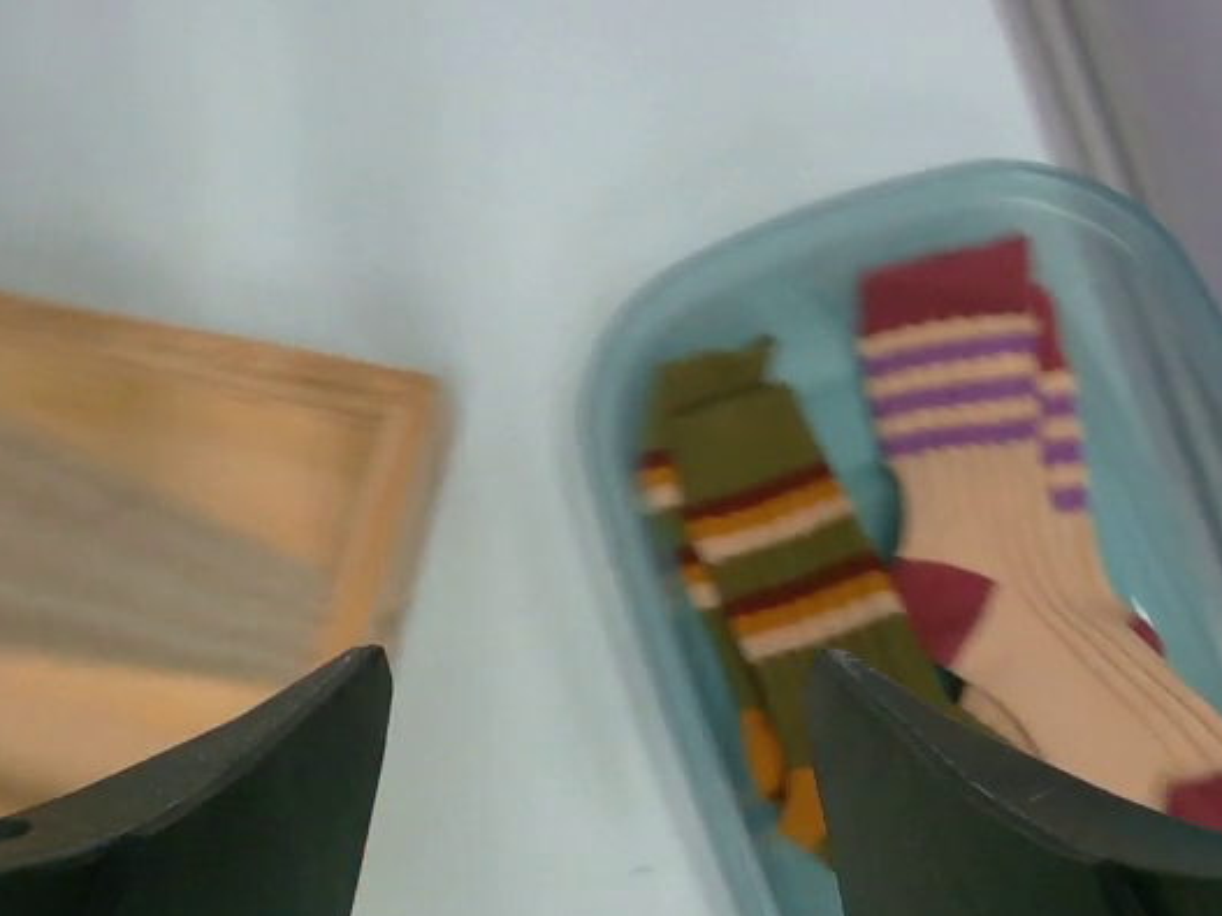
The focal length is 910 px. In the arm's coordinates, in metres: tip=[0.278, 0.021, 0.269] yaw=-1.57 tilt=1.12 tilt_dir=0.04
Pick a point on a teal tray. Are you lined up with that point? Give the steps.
Teal tray: pixel (1206, 497)
Going straight down, the gripper lands at: (651, 733)
Gap right in the image ≈ 0.250 m
Gap up in the image ≈ 0.102 m
Image right, in the arm's axes = (cos(yaw), sin(yaw)) = (cos(-1.57), sin(-1.57)) = (0.001, -1.000)
Image up, in the arm's axes = (-sin(yaw), cos(yaw)) = (1.000, 0.001)
Move = gap right * image right + gap up * image up = 0.250 * (0.001, -1.000) + 0.102 * (1.000, 0.001) = (0.102, -0.250) m
Goal = tip + move = (0.278, 0.021) + (0.102, -0.250) = (0.380, -0.229) m
Distance to move = sqrt(0.102^2 + (-0.250)^2) = 0.270 m
Lined up (within 0.02 m)? 0.270 >= 0.02, so no
